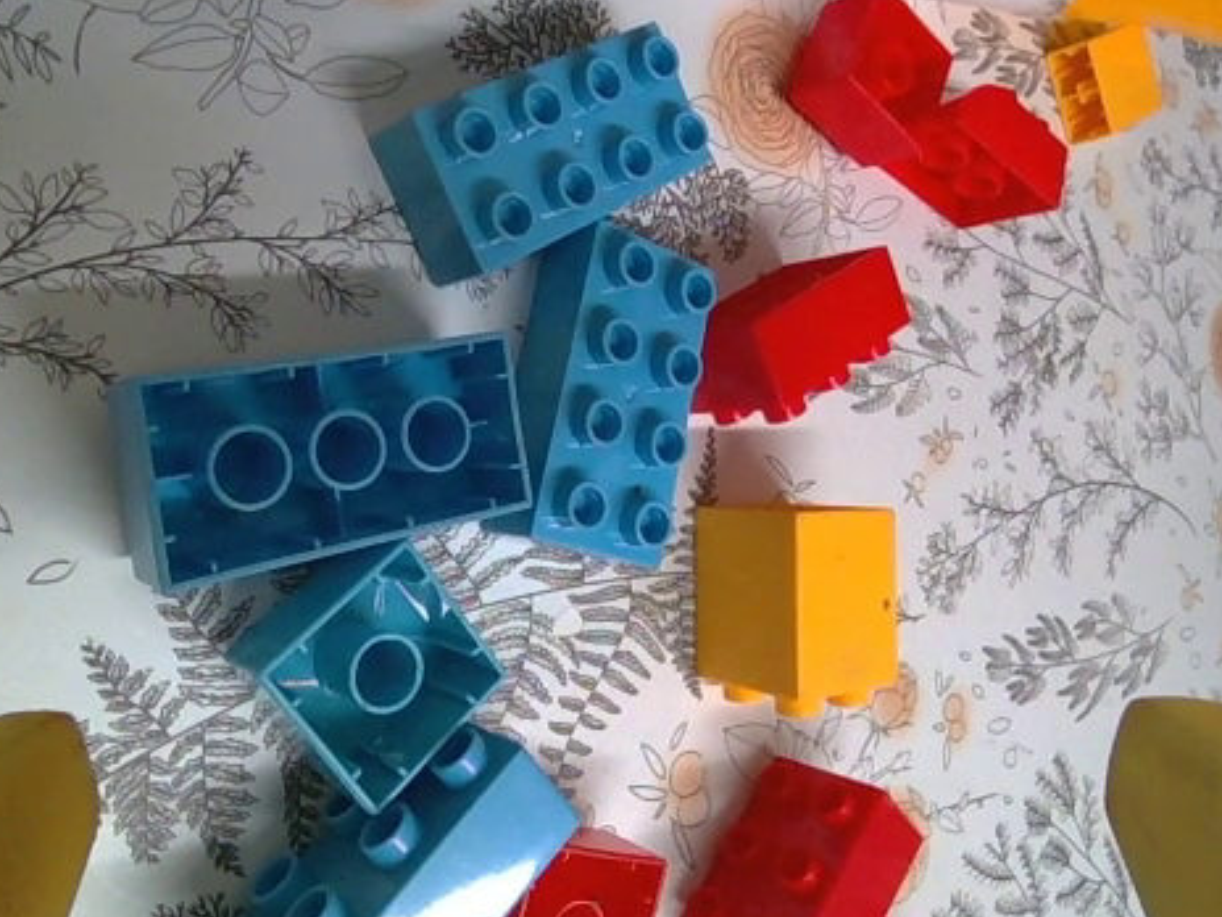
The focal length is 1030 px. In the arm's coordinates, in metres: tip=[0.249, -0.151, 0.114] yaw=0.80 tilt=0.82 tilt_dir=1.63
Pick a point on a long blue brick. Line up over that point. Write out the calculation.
Long blue brick: at (259, 467)
Going straight down, the gripper lands at: (287, 650)
Error right in the image ≈ -0.005 m
Error up in the image ≈ 0.028 m
Image right, in the arm's axes = (cos(yaw), sin(yaw)) = (cos(0.80), sin(0.80)) = (0.697, 0.717)
Image up, in the arm's axes = (-sin(yaw), cos(yaw)) = (-0.717, 0.697)
Move = error right * image right + error up * image up = -0.005 * (0.697, 0.717) + 0.028 * (-0.717, 0.697) = (-0.024, 0.016) m
Target = tip + move = (0.249, -0.151) + (-0.024, 0.016) = (0.225, -0.135) m
Distance to move = sqrt((-0.024)^2 + 0.016^2) = 0.029 m
Already lined up (within 0.02 m)? 0.029 >= 0.02, so no
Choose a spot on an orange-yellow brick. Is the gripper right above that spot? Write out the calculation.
Orange-yellow brick: at (796, 623)
Going straight down, the gripper lands at: (287, 650)
Error right in the image ≈ 0.102 m
Error up in the image ≈ -0.003 m
Image right, in the arm's axes = (cos(yaw), sin(yaw)) = (cos(0.80), sin(0.80)) = (0.697, 0.717)
Image up, in the arm's axes = (-sin(yaw), cos(yaw)) = (-0.717, 0.697)
Move = error right * image right + error up * image up = 0.102 * (0.697, 0.717) + (-0.003) * (-0.717, 0.697) = (0.073, 0.071) m
Target = tip + move = (0.249, -0.151) + (0.073, 0.071) = (0.322, -0.080) m
Distance to move = sqrt(0.073^2 + 0.071^2) = 0.102 m
Lined up (within 0.02 m)? 0.102 >= 0.02, so no
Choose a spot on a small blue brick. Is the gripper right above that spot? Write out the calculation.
Small blue brick: at (499, 169)
Going straight down, the gripper lands at: (287, 650)
Error right in the image ≈ 0.037 m
Error up in the image ≈ 0.083 m
Image right, in the arm's axes = (cos(yaw), sin(yaw)) = (cos(0.80), sin(0.80)) = (0.697, 0.717)
Image up, in the arm's axes = (-sin(yaw), cos(yaw)) = (-0.717, 0.697)
Move = error right * image right + error up * image up = 0.037 * (0.697, 0.717) + 0.083 * (-0.717, 0.697) = (-0.034, 0.084) m
Target = tip + move = (0.249, -0.151) + (-0.034, 0.084) = (0.215, -0.067) m
Distance to move = sqrt((-0.034)^2 + 0.084^2) = 0.091 m
Lined up (within 0.02 m)? 0.091 >= 0.02, so no
